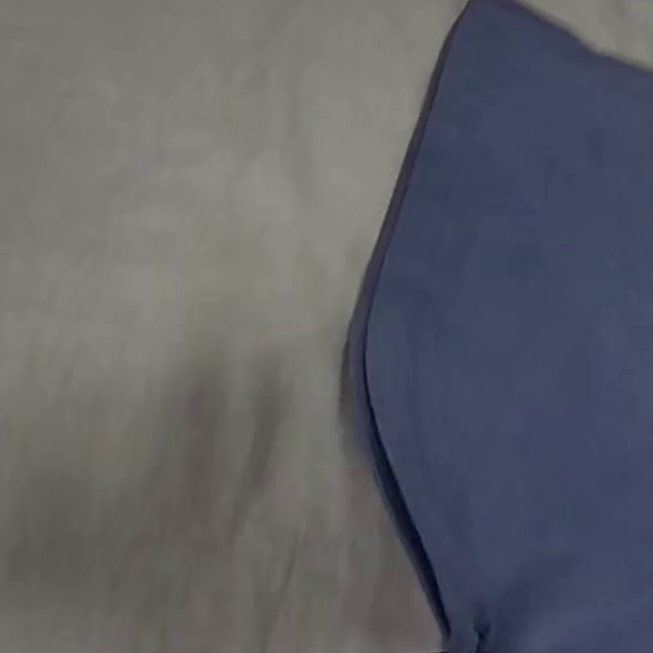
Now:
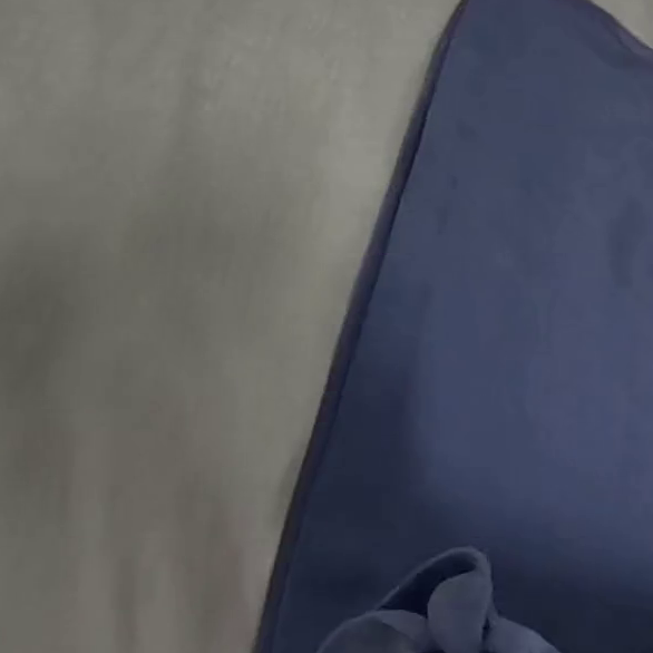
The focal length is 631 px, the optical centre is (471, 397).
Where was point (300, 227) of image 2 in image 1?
[364, 162]
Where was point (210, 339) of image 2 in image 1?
[303, 220]
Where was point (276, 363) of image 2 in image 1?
[353, 238]
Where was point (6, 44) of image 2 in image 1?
[135, 46]
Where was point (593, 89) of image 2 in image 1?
[572, 94]
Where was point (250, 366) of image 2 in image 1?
[333, 238]
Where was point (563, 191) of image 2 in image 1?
[556, 154]
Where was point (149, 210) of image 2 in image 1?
[254, 145]
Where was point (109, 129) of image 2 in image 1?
[220, 99]
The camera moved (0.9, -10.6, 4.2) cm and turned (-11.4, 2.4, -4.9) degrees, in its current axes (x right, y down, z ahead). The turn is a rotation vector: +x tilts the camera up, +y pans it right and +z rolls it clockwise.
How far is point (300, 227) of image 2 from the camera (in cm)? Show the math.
Match in image 1: (364, 162)
Lens distortion: too large to triangulate
Depth: about 19.9 cm
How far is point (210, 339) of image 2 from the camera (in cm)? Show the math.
Match in image 1: (303, 220)
Lens distortion: too large to triangulate
Depth: about 17.7 cm
